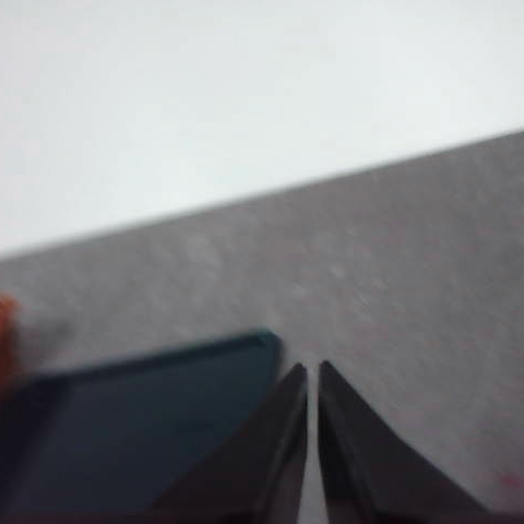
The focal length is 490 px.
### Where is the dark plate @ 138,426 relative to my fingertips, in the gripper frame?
0.130 m left, 0.178 m down, 0.197 m forward

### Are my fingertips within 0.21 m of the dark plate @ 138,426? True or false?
False

